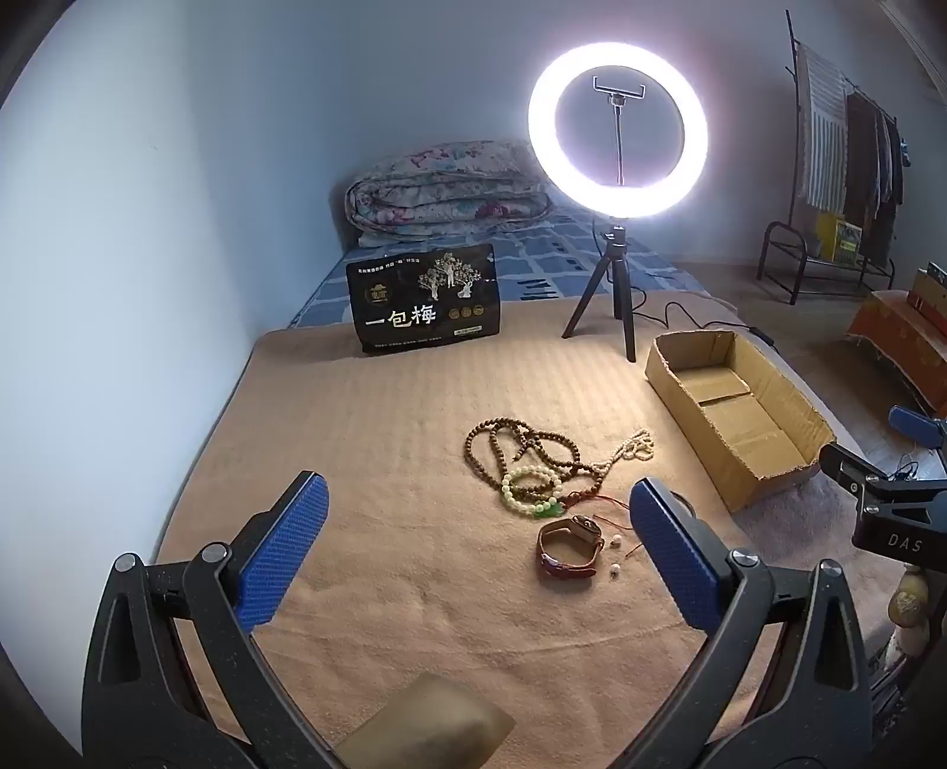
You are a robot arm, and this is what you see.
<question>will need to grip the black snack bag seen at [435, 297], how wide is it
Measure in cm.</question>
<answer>It's about 14.8 cm across.</answer>
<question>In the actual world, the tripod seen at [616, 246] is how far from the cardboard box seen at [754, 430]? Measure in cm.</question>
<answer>Somewhere around 32.6 cm.</answer>
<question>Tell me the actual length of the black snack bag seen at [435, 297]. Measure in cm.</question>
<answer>around 23.4 cm</answer>
